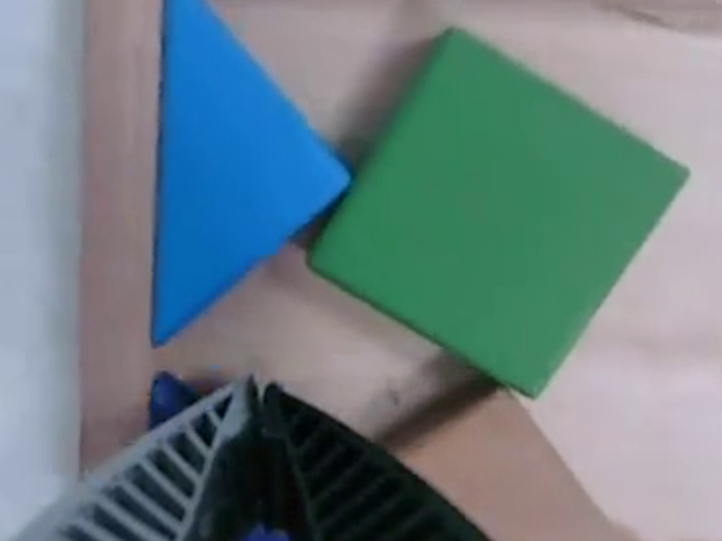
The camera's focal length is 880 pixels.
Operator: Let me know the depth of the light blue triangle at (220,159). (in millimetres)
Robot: 113 mm
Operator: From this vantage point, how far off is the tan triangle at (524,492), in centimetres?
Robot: 12.4 cm
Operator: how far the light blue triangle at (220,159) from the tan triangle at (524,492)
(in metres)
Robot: 0.061 m
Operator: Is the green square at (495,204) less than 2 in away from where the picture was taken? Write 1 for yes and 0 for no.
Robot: 0
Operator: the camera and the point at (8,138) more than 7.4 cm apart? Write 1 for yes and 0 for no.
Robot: 1
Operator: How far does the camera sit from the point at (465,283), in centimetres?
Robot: 11.5 cm
